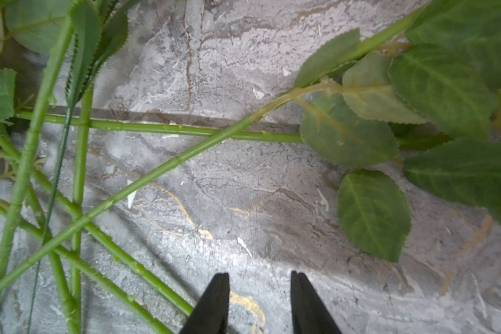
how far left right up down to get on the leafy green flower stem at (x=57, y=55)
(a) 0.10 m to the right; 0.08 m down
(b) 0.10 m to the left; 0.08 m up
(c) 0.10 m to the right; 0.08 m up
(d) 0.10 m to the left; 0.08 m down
(b) 0.10 m to the left; 0.08 m up

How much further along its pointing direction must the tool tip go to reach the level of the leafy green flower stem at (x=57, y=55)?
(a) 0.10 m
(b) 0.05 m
(b) 0.05 m

